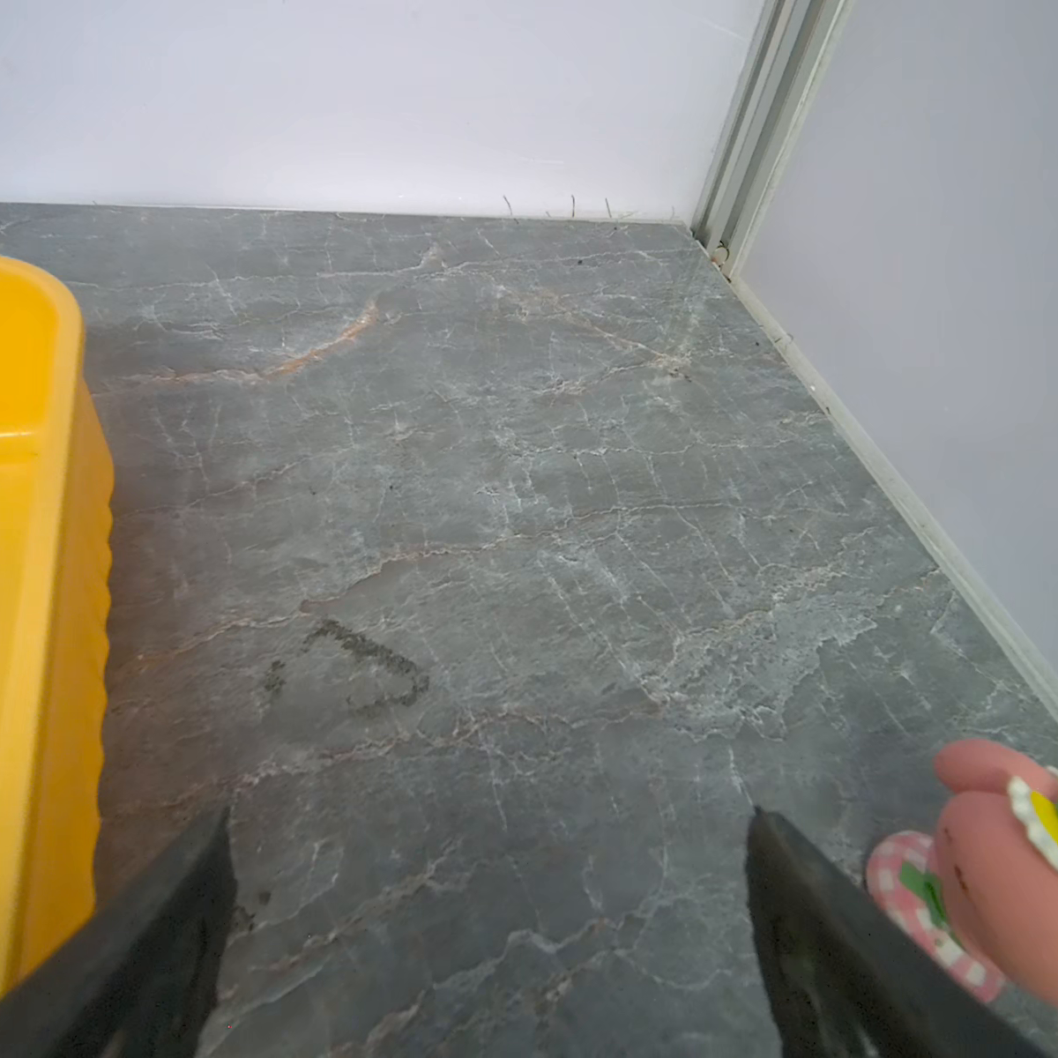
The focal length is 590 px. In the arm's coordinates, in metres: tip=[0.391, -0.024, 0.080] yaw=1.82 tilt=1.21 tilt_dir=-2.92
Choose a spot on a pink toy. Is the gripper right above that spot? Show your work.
Pink toy: at (1046, 894)
Going straight down, the gripper lands at: (462, 933)
Error right in the picture: about 0.115 m
Error up in the picture: about 0.000 m
Picture right, in the arm's axes = (cos(yaw), sin(yaw)) = (cos(1.82), sin(1.82)) = (-0.247, 0.969)
Picture up, in the arm's axes = (-sin(yaw), cos(yaw)) = (-0.969, -0.247)
Move = error right * picture right + error up * picture up = 0.115 * (-0.247, 0.969) + 0.000 * (-0.969, -0.247) = (-0.028, 0.111) m
New position = tip + move = (0.391, -0.024) + (-0.028, 0.111) = (0.363, 0.087) m
Distance to move = sqrt((-0.028)^2 + 0.111^2) = 0.114 m
Lined up (within 0.02 m)? 0.114 >= 0.02, so no
